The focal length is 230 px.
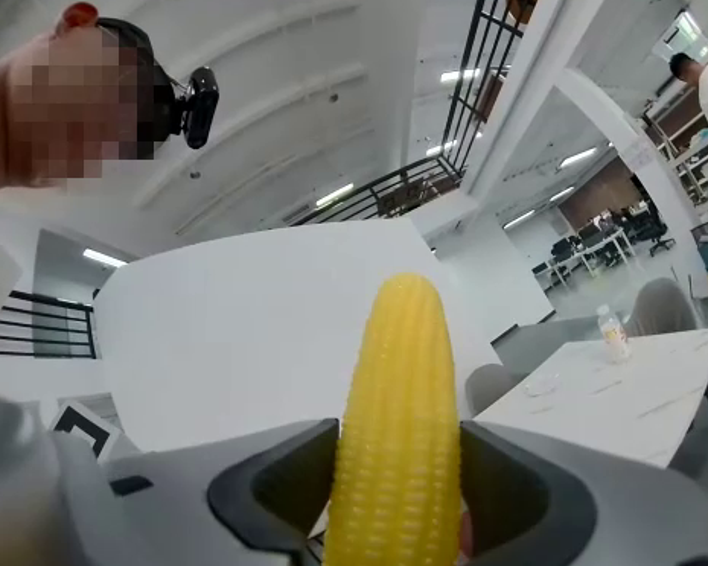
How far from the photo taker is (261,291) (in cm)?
185.9

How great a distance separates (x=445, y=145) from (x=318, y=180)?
151.28 inches

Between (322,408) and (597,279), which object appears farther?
(597,279)

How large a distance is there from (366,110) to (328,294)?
5.38 metres

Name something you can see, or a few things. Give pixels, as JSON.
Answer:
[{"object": "corn cob", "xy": [395, 446]}]

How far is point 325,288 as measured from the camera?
181.8cm

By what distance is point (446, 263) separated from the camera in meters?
4.63

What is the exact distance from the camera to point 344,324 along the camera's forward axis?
1.71 meters

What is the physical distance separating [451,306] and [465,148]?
3.49 m

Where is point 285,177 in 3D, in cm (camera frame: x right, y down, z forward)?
(-182.9, -277.3, 590.1)

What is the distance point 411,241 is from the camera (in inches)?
74.24

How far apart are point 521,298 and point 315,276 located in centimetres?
446.7

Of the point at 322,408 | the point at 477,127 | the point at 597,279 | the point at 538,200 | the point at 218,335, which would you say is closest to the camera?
the point at 322,408

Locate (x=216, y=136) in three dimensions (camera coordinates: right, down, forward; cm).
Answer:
(-273.6, -289.4, 399.5)

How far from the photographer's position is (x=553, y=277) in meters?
4.63

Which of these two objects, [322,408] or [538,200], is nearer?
[322,408]

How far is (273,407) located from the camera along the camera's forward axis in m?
1.51

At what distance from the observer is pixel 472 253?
4.59 metres
